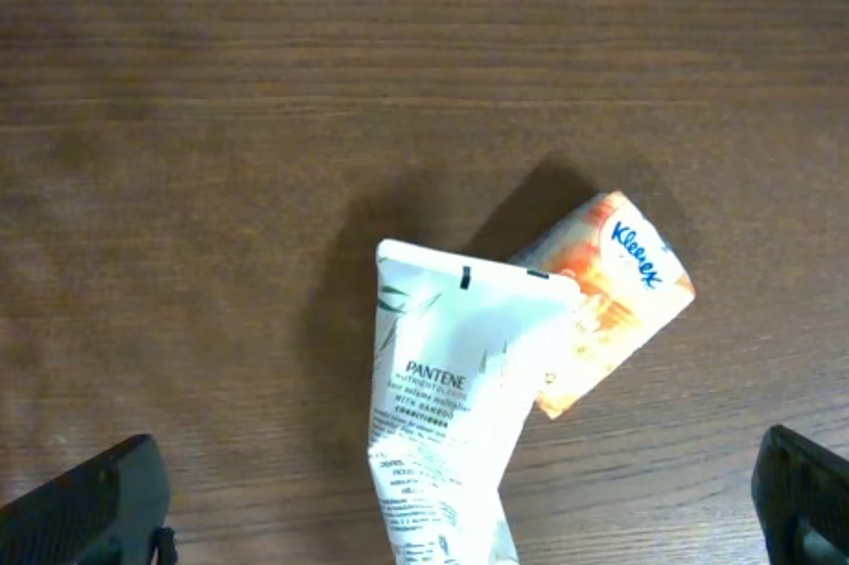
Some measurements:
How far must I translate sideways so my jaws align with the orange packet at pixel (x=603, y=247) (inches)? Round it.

Right 2 inches.

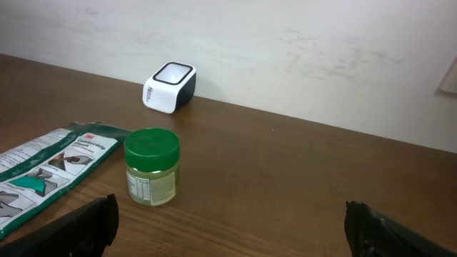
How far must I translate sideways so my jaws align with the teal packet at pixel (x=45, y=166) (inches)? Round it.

Left 10 inches.

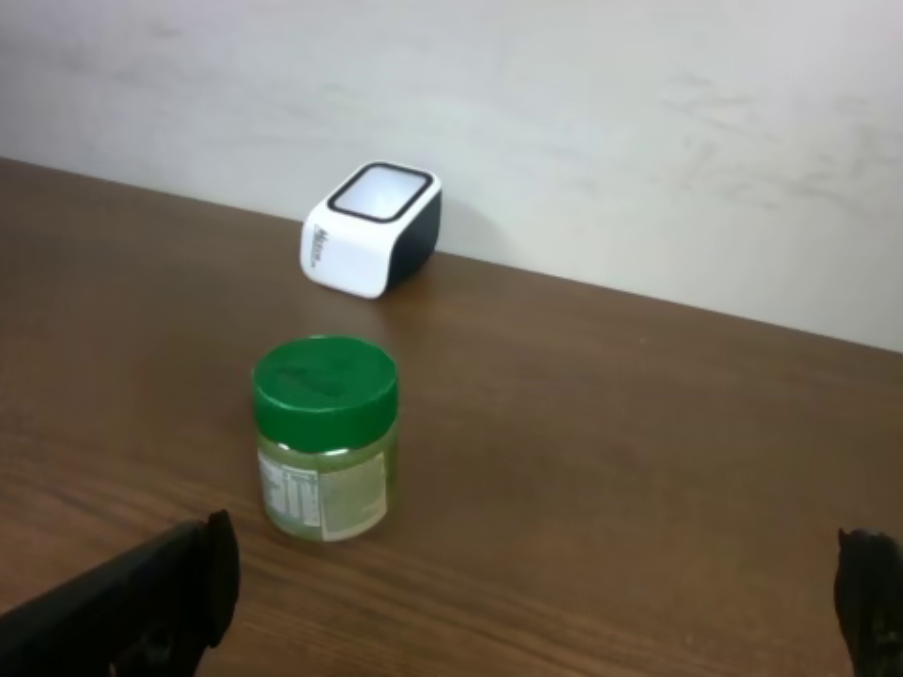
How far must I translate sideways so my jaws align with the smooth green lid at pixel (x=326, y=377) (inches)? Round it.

Left 4 inches.

